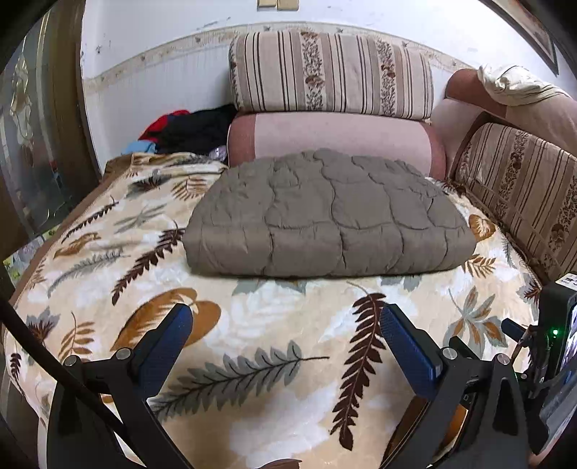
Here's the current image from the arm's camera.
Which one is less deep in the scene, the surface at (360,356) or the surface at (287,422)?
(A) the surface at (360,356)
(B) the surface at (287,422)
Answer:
(B) the surface at (287,422)
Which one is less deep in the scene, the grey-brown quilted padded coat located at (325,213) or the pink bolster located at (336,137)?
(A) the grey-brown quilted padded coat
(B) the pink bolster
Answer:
(A) the grey-brown quilted padded coat
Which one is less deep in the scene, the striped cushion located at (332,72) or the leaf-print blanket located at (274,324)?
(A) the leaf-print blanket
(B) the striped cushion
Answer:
(A) the leaf-print blanket
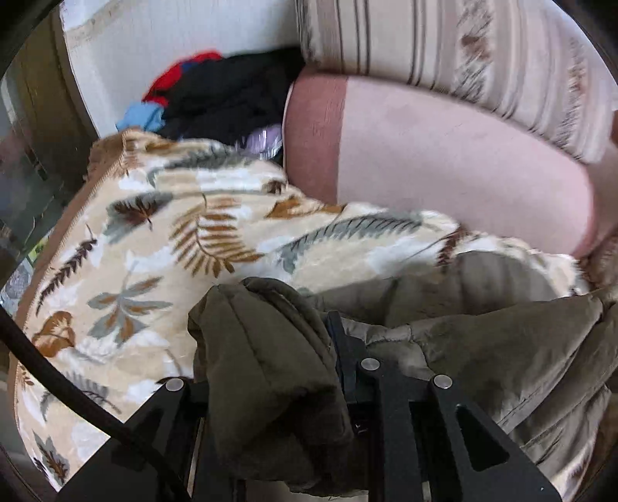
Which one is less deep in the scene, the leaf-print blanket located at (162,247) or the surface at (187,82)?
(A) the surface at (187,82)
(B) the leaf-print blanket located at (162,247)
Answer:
(B) the leaf-print blanket located at (162,247)
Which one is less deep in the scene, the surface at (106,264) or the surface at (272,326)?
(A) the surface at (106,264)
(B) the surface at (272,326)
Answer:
(B) the surface at (272,326)
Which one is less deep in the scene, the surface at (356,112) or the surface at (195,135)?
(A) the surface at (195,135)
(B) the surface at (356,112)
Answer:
(B) the surface at (356,112)
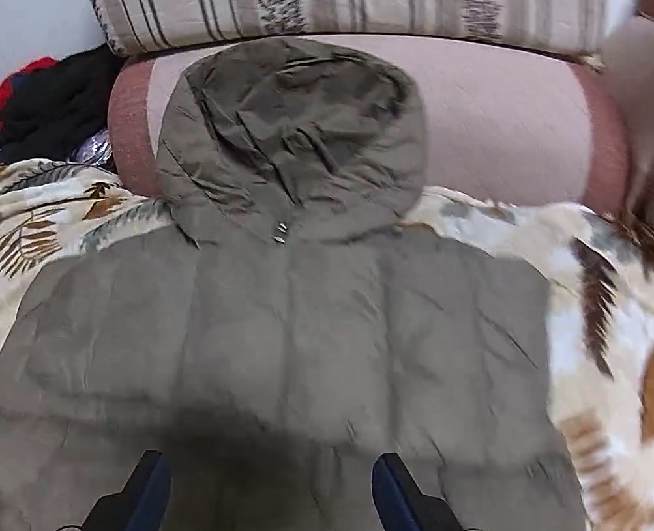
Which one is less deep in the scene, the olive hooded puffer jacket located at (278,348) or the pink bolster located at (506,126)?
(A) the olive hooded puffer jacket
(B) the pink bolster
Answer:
(A) the olive hooded puffer jacket
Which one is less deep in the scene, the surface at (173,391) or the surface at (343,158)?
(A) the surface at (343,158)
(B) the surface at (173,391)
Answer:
(B) the surface at (173,391)
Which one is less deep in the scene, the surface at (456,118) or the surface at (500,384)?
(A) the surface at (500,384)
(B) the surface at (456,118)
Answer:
(A) the surface at (500,384)
